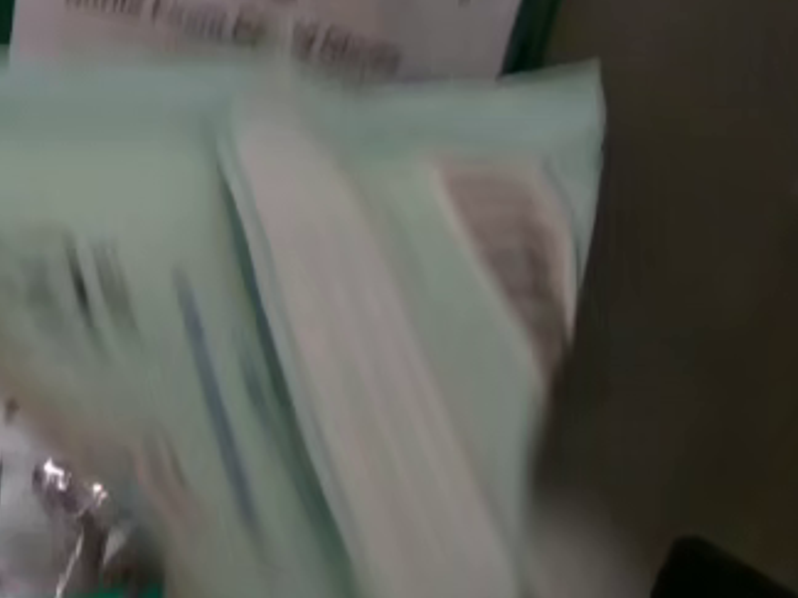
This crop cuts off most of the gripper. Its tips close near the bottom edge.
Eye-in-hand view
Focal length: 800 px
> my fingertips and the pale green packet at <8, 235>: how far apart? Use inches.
2.0 in
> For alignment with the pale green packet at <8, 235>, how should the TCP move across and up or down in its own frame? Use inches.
left: 1.2 in, then up: 1.6 in
